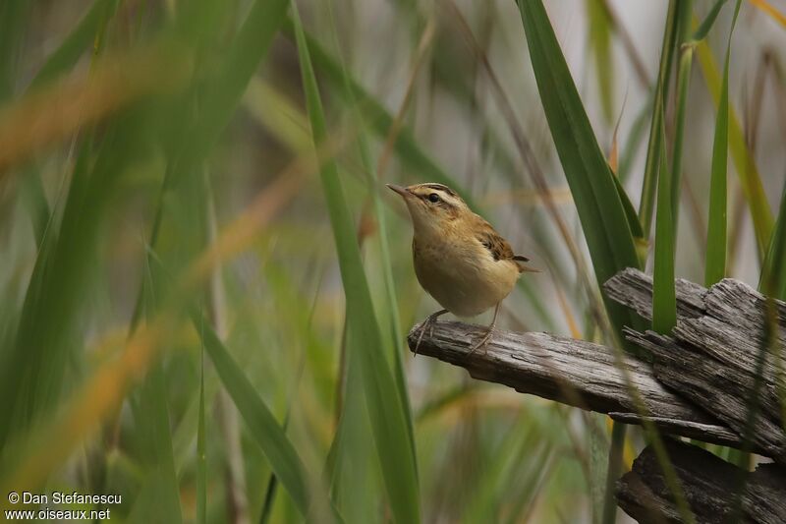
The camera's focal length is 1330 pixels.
Verify: width of the small brown bird at [458, 256] > 1.1 inches?
Yes
